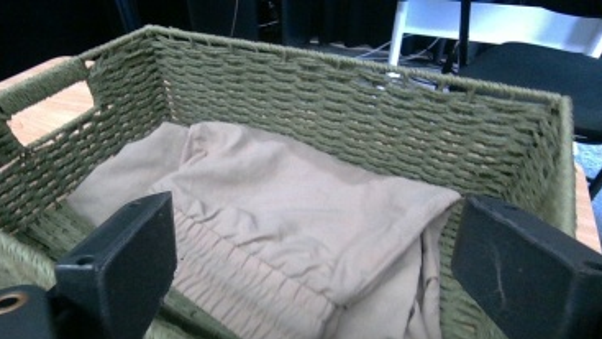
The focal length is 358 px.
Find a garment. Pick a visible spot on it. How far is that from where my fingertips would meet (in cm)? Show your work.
Where the fingertips would meet: pixel (307, 218), depth ≈ 11.2 cm
Garment: pixel (301, 204), depth ≈ 31.1 cm
Ahead = object depth - fingertip depth = 31.1 - 11.2 = 19.9 cm
Right of the fingertips ≈ 1.1 cm
Down from the fingertips ≈ 0.0 cm
Distance = √(ahead² + right² + down²) = √(19.9² + 1.1² + 0.0²) = 19.9 cm
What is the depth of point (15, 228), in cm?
31.0
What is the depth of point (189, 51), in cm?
36.4
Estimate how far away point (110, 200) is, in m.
0.309
